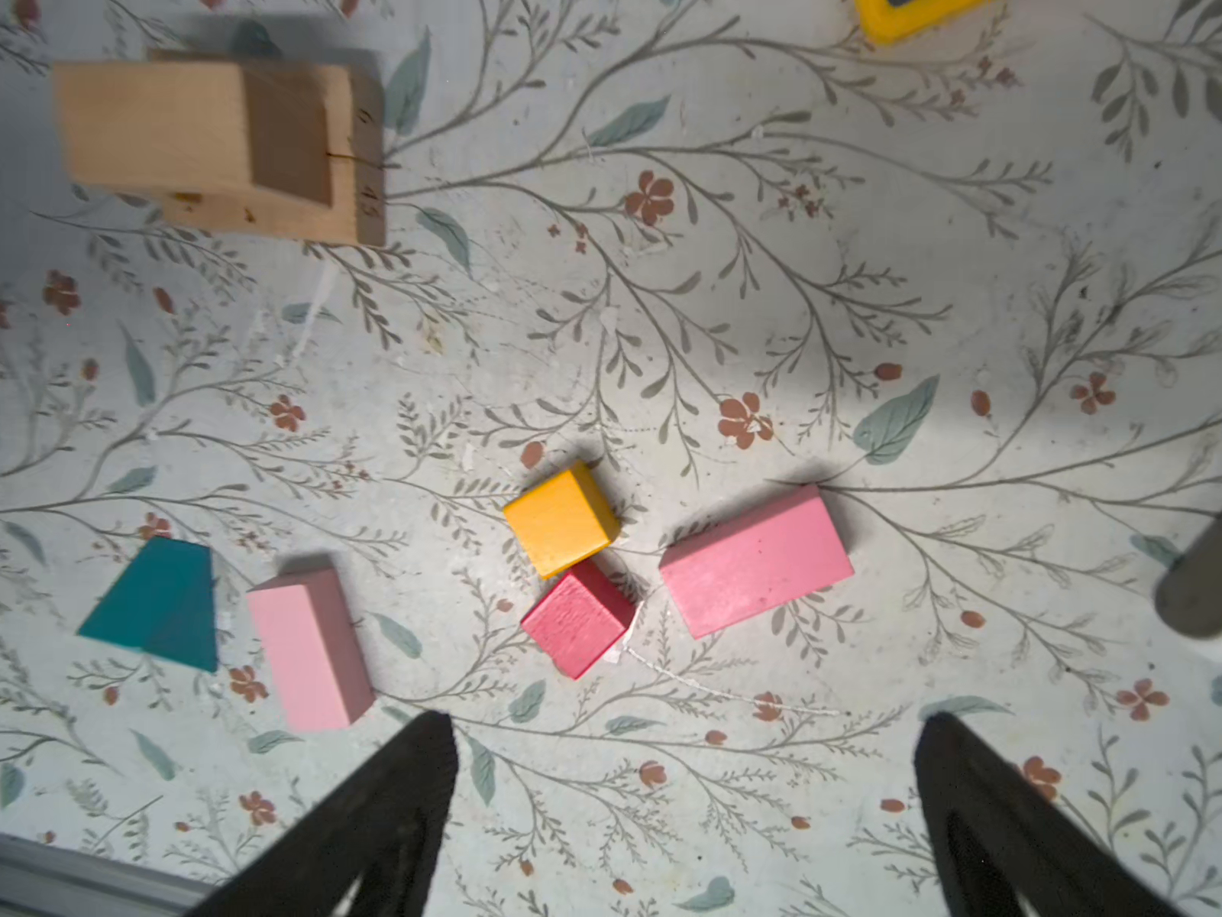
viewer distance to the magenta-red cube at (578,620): 18.6 centimetres.
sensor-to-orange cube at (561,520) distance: 18.0 centimetres.
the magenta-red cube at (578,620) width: 3.1 centimetres.
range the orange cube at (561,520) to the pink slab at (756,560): 6.8 centimetres.
